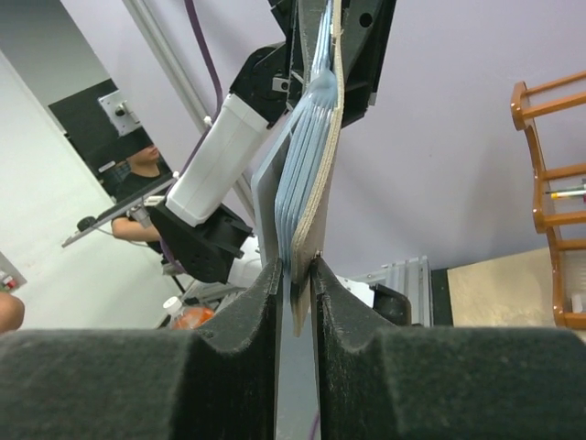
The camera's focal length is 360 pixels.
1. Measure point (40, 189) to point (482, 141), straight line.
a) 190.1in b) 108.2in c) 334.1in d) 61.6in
b)
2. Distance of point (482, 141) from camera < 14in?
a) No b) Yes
a)
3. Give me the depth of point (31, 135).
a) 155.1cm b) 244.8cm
b)
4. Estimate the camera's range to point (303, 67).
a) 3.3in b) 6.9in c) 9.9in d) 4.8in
c)
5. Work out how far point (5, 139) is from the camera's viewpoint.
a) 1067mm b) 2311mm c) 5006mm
b)
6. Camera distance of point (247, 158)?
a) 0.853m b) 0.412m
b)
